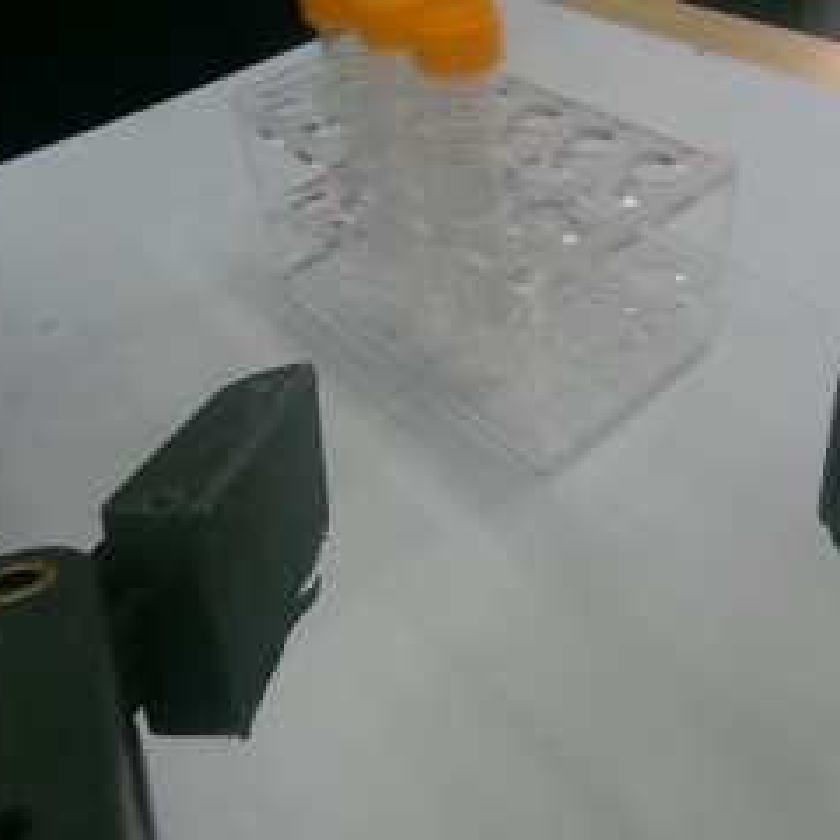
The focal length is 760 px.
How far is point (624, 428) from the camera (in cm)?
24.5
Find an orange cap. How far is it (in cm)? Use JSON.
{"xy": [467, 61], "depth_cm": 16.9}
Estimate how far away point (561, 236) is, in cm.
19.7
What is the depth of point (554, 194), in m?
0.211
